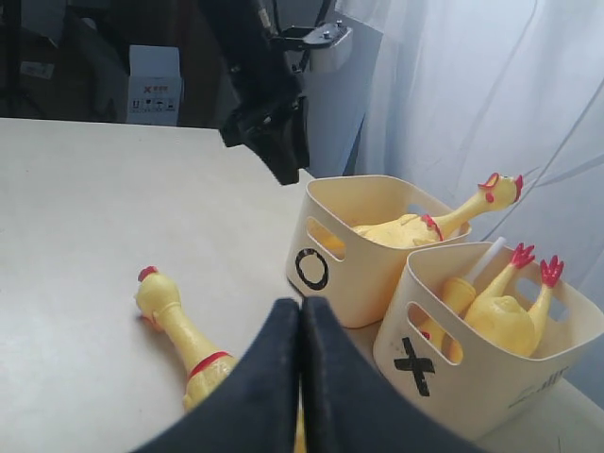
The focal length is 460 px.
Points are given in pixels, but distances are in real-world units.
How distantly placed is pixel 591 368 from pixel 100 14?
2.053 meters

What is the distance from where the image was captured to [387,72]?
3.831 ft

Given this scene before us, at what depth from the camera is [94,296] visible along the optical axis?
21.31 inches

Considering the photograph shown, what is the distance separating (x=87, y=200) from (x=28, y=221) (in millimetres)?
96

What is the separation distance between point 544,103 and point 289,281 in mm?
541

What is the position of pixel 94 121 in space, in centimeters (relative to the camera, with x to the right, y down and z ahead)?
(-84.9, -35.3, 193.3)

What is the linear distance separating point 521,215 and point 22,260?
2.621 ft

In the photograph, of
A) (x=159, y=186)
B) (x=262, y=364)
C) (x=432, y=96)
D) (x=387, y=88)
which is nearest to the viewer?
(x=262, y=364)

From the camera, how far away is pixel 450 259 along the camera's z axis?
2.049 ft

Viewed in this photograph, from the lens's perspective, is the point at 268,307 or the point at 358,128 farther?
the point at 358,128

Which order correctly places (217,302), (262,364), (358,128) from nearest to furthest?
(262,364) → (217,302) → (358,128)

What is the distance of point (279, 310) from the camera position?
10.9 centimetres

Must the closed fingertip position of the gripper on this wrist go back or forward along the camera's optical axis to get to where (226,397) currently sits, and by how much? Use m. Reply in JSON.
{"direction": "back", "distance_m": 0.047}

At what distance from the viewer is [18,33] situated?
5.444ft

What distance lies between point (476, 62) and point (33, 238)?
0.819 metres

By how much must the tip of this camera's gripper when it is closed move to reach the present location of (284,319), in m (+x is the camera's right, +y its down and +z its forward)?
(-0.003, -0.007, -0.018)

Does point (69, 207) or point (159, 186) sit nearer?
point (69, 207)

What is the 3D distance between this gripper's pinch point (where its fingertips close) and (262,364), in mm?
37

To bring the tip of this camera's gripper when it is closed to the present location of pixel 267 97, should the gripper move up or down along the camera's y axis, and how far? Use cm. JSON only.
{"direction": "up", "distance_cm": 12.3}

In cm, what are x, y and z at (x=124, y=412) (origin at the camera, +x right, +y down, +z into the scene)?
(-16.1, 18.8, 42.8)

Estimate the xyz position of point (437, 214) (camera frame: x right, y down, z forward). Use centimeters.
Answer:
(22.0, 1.3, 74.9)

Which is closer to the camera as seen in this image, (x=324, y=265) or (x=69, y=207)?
(x=324, y=265)

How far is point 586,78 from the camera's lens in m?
0.754

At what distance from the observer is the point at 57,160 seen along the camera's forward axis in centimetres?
78.2

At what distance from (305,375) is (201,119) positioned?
1999 millimetres

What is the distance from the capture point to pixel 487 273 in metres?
0.653

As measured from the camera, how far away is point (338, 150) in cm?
136.1
